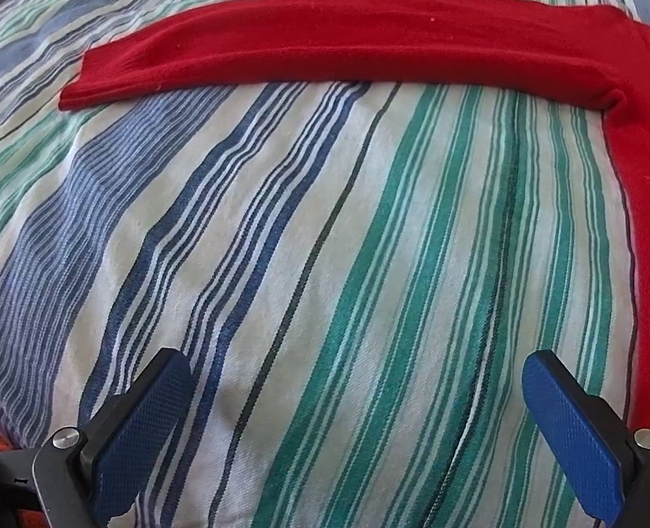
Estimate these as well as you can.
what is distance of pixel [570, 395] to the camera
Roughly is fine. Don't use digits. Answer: eight centimetres
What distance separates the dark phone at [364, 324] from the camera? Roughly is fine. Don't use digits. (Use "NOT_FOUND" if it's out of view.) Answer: NOT_FOUND
